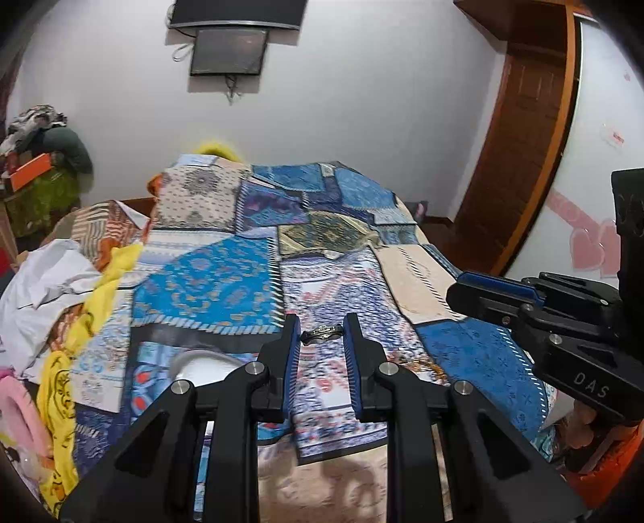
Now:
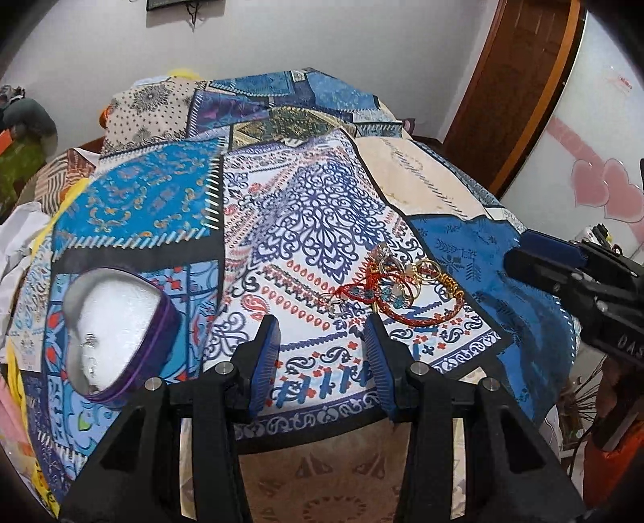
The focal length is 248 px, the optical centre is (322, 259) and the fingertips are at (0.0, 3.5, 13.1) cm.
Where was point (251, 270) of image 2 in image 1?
[319, 363]
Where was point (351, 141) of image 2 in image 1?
[377, 259]
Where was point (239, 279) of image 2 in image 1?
[312, 368]
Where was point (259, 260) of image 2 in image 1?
[324, 357]
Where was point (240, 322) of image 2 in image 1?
[316, 393]
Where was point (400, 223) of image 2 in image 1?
[409, 331]
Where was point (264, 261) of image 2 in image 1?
[328, 358]
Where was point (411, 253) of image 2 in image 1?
[415, 351]
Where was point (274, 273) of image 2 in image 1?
[335, 365]
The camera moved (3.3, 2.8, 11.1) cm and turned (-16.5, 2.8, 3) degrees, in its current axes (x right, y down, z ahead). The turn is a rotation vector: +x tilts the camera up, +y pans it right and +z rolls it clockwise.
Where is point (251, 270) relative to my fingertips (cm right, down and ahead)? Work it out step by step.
In image 1: (319, 363)
Lens distortion: small
Without the rotation = (319, 363) rotated by (16.5, -2.8, -3) degrees = (311, 287)
Parallax in x = 311 - 251 = 60 px
Pixels from centre = 311 - 322 = -11 px
Depth = (focal length * move right - pixels from centre * move ahead) / parallax = (248 * 3.3 - (-11) * 11.1) / 60 = (818.4 - (-122.1)) / 60 = 940.5 / 60 = 15.7 cm
Right of the camera ~ -4.7 cm
Down from the camera ~ 0.7 cm
Offset = (right, down, depth) - fingertips = (-4.7, 0.7, 15.7) - (0.0, 3.5, 13.1) = (-4.7, -2.8, 2.6) cm
Between the fingers? no
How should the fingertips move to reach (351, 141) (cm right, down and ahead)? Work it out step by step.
In image 1: (377, 259)
Lens distortion: too large to triangulate
Depth ~ 28.3 cm
Right of the camera ~ 3.6 cm
Down from the camera ~ -14.7 cm
Offset = (right, down, depth) - fingertips = (3.6, -14.7, 28.3) - (0.0, 3.5, 13.1) = (3.6, -18.2, 15.2) cm
Between the fingers? no
